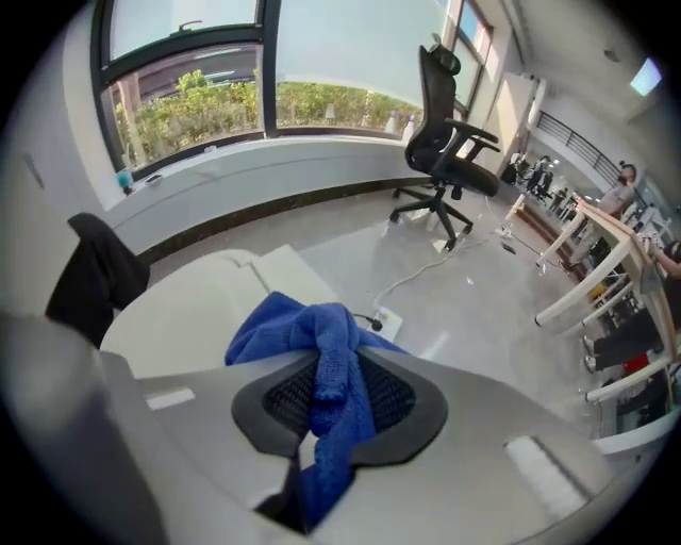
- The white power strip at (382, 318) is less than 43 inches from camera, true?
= yes
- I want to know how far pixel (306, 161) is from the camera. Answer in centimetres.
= 77.1
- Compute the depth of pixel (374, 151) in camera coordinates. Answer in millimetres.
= 949
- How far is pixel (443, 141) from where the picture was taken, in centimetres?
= 77.1
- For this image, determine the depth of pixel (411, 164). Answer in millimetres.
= 839
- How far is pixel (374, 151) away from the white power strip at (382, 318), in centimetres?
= 106.3
